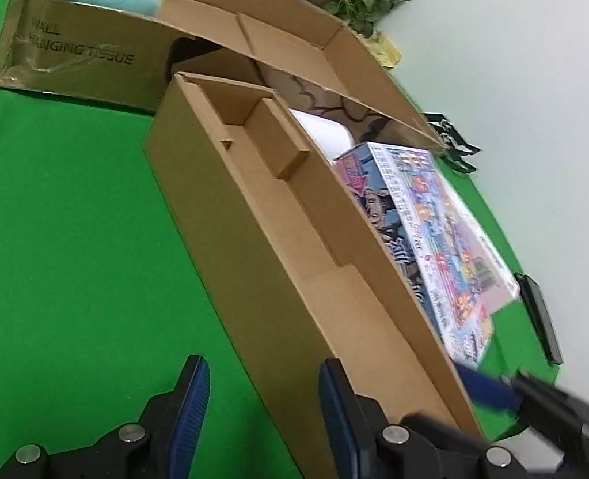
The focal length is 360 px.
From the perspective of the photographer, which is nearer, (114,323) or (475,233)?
(114,323)

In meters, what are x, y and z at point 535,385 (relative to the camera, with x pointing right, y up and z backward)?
(0.162, -0.090, -0.184)

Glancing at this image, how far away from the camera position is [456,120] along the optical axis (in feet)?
2.905

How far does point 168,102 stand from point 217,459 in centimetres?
20.7

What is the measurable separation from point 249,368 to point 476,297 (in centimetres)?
23.4

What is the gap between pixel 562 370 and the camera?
0.567 m

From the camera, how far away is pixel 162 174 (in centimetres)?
22.0

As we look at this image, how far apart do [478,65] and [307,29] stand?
1.815 feet

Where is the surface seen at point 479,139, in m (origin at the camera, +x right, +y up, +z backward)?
(0.481, 0.267, -0.820)

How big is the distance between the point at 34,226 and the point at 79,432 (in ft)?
0.363

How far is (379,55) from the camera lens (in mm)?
1106

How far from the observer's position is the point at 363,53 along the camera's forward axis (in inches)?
22.28

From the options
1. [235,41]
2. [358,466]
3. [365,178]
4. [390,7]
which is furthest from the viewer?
[390,7]

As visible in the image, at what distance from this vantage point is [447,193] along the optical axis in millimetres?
353

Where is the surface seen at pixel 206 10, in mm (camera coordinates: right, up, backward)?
(-126, 363, -469)

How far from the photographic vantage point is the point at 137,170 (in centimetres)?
22.3

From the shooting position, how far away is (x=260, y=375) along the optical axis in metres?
0.176

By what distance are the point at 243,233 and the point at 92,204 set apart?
3.81 inches

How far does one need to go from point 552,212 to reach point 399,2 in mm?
924

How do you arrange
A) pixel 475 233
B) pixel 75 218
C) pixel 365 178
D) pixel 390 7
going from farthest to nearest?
pixel 390 7, pixel 475 233, pixel 365 178, pixel 75 218

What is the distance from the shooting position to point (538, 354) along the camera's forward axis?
1.607ft

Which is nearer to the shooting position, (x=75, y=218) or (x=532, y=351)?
(x=75, y=218)

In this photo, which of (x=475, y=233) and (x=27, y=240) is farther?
(x=475, y=233)
